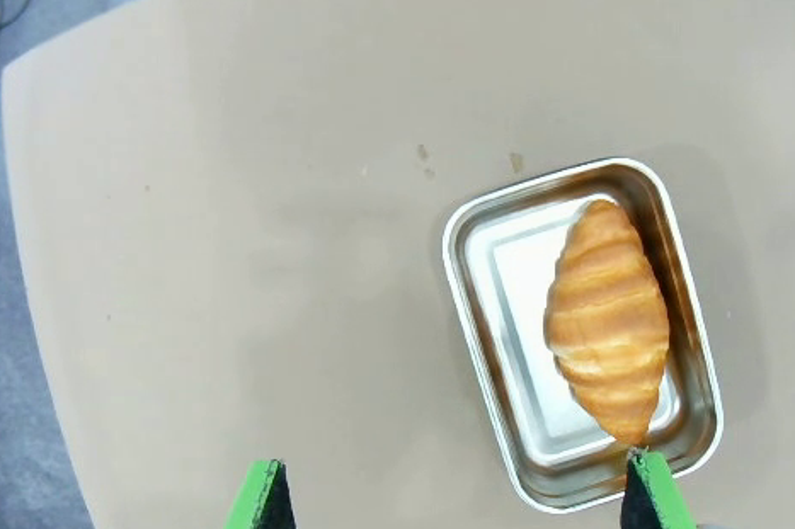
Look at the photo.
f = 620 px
Input: Need the bread at [605, 320]'s length. Report lengths in centimeters. Roughly is fine. Number only.
Output: 14
Input: I'd like to know the width of the bread at [605, 320]. Report lengths in centimeters. Roughly is fine. Number only.
Output: 7
Input: From the camera, how far is the bread at [605, 320]? Report lengths in centimeters. Roughly is fine. Number only.
Output: 33
